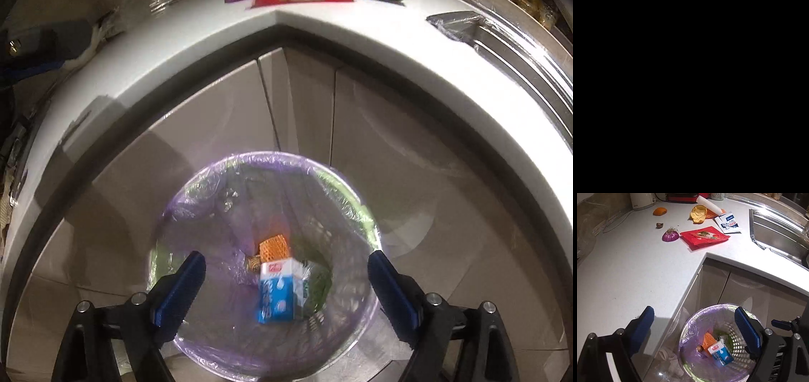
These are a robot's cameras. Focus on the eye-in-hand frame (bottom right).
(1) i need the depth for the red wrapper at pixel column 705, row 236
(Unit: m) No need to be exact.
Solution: Approximately 0.28 meters
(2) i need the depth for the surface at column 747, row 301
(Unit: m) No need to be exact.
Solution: Approximately 0.38 meters
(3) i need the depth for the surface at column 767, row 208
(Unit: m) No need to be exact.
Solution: Approximately 0.47 meters
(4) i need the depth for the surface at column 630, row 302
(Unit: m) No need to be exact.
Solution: Approximately 0.20 meters
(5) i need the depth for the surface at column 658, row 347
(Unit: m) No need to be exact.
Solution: Approximately 0.16 meters
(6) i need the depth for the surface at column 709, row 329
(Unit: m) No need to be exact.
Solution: Approximately 0.44 meters
